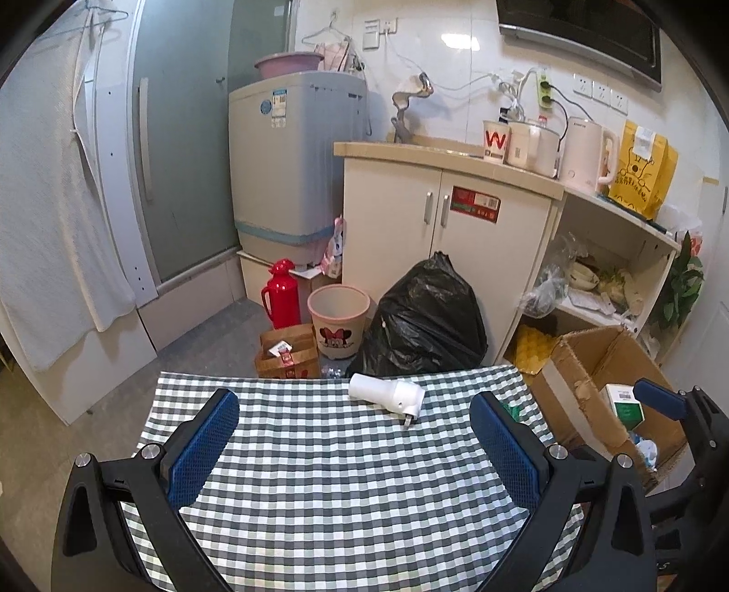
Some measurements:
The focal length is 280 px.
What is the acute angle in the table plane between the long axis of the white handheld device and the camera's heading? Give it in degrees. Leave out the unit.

60

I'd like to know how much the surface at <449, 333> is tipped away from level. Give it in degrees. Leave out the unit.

66

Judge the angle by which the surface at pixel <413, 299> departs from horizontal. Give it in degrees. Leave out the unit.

68

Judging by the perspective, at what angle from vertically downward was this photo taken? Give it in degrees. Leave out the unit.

58

